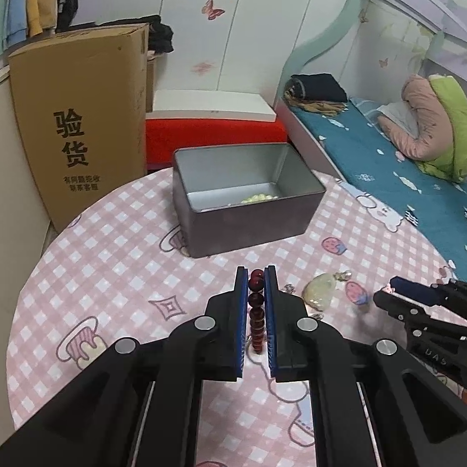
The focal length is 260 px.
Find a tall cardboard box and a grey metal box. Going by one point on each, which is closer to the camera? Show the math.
Tall cardboard box: pixel (77, 85), depth ≈ 54.6 cm
Grey metal box: pixel (213, 179), depth ≈ 31.2 cm
Depths: 31.2 < 54.6
Closer: grey metal box
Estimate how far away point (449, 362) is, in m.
0.115
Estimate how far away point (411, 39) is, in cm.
135.5
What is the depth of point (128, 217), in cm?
26.5
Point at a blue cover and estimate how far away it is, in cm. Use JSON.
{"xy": [454, 218], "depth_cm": 98.6}
